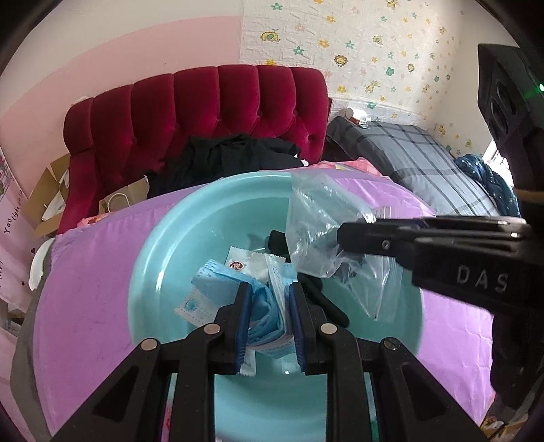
How far does the camera sit from the surface at x=305, y=114?
A) 34.2 inches
B) 54.7 inches
Answer: A)
How far does the camera sit from the surface at x=417, y=151?
A) 6.1 inches
B) 41.4 inches
C) 21.8 inches
D) 11.5 inches
Answer: B)
How far does the camera sit from the surface at x=398, y=202?
A) 61.1 inches
B) 23.4 inches
C) 37.8 inches
D) 14.5 inches
Answer: D)
